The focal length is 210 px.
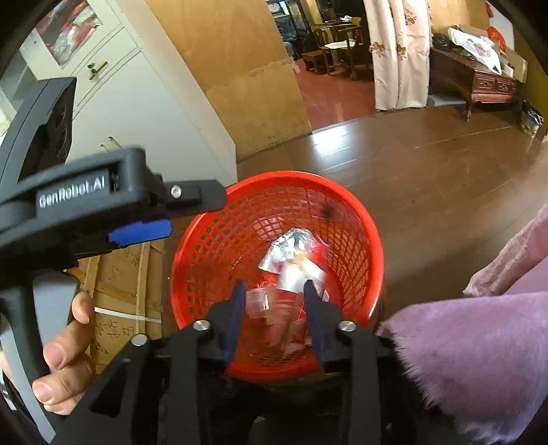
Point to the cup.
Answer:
(263,304)

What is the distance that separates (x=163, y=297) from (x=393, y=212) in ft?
3.49

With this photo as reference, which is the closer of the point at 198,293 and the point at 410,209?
the point at 198,293

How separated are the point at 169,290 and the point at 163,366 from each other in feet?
3.06

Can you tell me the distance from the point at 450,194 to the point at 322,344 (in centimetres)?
99.0

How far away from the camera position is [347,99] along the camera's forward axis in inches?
57.97

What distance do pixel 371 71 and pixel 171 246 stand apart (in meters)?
2.67

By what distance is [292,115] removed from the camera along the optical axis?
1.18 m

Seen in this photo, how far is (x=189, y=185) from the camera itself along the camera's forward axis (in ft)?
0.30

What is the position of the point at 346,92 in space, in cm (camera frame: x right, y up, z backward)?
(66.0, 129.6, -155.1)

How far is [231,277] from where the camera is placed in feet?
0.89

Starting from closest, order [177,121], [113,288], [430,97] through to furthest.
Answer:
[113,288] → [177,121] → [430,97]

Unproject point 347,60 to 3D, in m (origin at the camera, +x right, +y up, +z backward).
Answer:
(0.888, 2.108, -1.822)

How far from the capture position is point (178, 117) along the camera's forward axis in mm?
701

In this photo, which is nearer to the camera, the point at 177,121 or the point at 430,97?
the point at 177,121

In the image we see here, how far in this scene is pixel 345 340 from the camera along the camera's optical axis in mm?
73

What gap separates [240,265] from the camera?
283 millimetres

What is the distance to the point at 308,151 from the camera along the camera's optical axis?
112.0 cm
